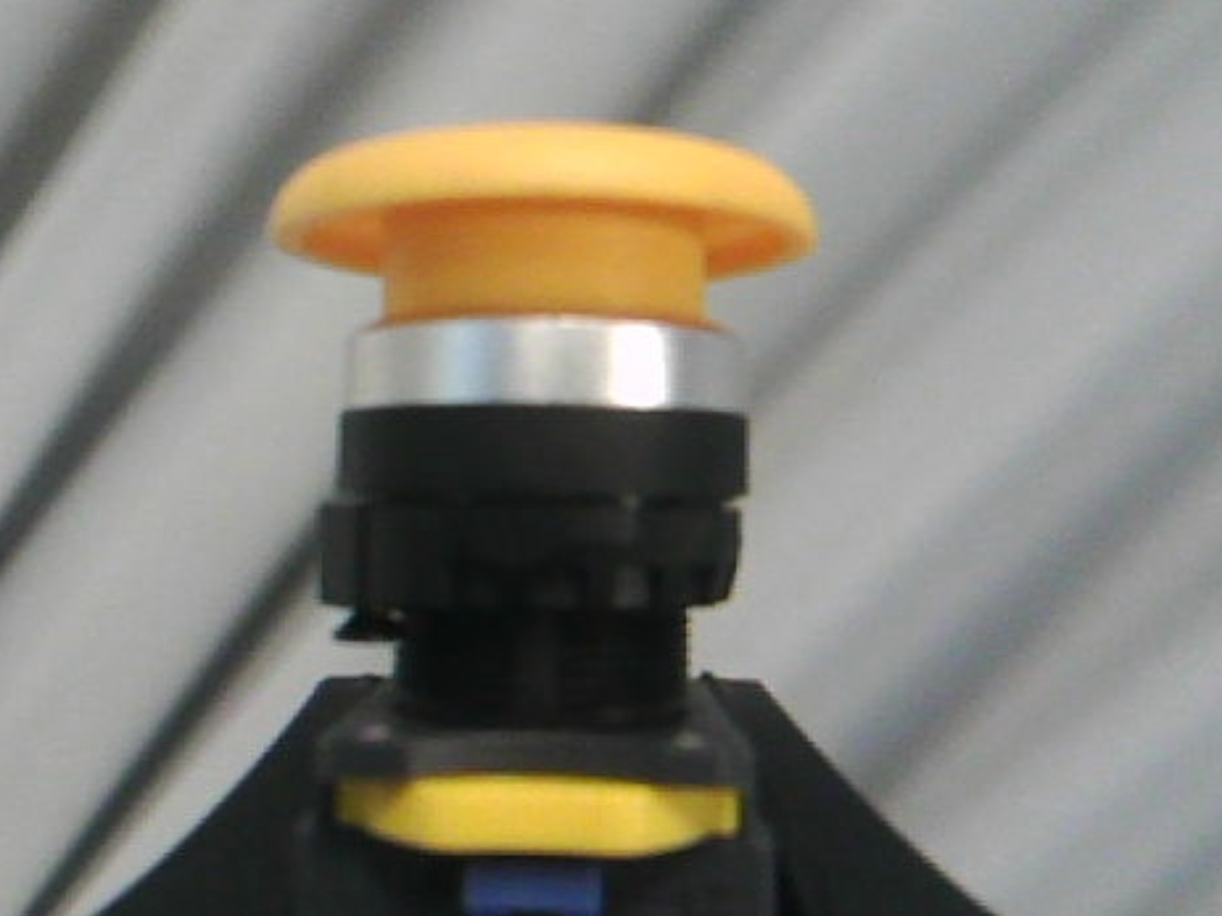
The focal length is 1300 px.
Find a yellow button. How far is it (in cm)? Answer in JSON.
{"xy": [500, 217], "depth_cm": 8.9}
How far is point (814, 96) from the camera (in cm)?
48.7
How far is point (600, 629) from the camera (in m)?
0.085
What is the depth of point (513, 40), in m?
0.511
